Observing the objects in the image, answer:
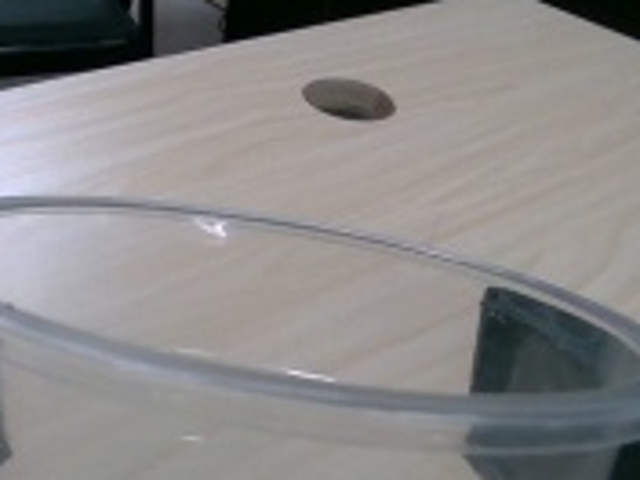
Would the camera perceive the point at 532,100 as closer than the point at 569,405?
No

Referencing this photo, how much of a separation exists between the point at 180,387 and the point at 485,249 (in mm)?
298

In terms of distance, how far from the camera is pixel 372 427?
2.20 inches

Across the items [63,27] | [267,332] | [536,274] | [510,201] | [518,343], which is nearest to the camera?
[518,343]

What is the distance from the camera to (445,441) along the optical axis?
0.058 metres

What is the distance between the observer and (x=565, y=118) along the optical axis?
46.3 cm

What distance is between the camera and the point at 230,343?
0.422 ft

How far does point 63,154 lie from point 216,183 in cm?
6.9

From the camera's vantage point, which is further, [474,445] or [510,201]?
[510,201]

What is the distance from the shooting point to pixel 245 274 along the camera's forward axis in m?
0.129

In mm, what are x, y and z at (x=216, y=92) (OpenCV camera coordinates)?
(-55, -76, 414)

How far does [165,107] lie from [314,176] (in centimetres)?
8.7

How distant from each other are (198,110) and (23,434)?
348 mm

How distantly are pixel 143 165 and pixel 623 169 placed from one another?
23.6 cm

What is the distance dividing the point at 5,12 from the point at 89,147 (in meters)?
0.762

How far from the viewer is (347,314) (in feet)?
0.420

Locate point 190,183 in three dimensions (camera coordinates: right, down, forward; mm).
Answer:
(-56, -24, 339)

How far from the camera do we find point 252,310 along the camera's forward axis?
0.130 metres

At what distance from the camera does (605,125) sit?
464 millimetres

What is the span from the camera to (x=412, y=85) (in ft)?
1.525

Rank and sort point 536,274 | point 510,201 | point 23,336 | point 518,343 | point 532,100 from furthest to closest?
1. point 532,100
2. point 510,201
3. point 536,274
4. point 518,343
5. point 23,336

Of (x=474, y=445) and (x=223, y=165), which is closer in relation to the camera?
(x=474, y=445)

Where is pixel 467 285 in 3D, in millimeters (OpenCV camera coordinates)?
(20, 7, 117)
